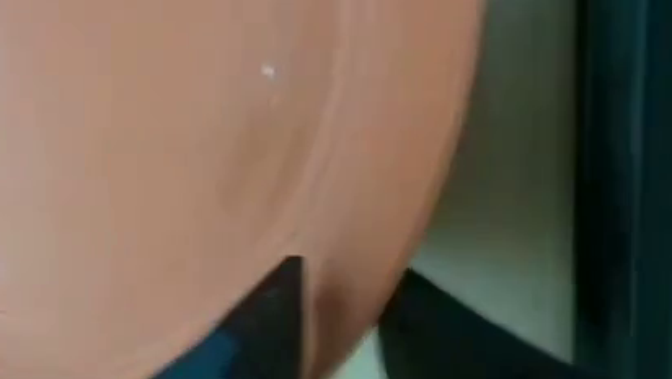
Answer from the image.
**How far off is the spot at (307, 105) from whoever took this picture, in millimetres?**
119

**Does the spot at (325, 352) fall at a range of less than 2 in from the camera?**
nope

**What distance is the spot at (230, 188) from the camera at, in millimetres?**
128

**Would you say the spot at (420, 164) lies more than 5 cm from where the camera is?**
yep

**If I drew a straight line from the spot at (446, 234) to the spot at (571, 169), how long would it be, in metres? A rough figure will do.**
0.03

